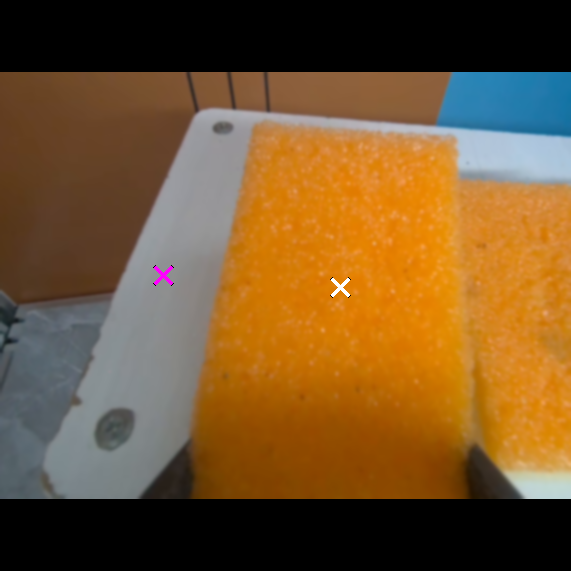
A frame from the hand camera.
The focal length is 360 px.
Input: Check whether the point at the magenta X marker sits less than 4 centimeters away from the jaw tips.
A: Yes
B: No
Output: B
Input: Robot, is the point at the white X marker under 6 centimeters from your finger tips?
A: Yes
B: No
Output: A
